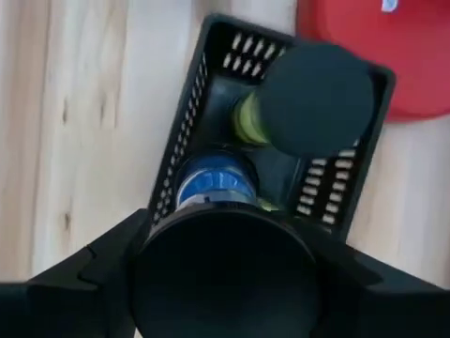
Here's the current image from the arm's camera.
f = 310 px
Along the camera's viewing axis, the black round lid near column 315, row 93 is 11 cm out.
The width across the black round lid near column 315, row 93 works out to 5 cm.
